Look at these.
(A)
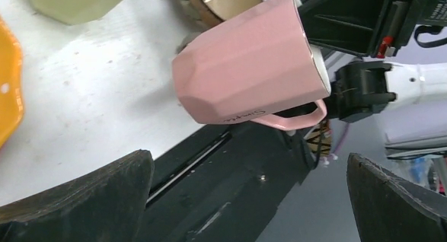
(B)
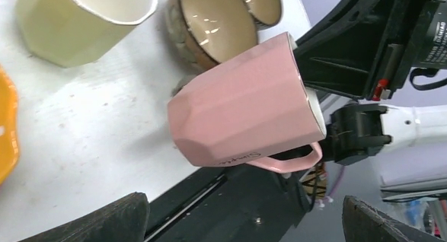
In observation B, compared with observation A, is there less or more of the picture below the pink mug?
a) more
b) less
b) less
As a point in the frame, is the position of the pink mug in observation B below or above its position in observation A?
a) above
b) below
b) below
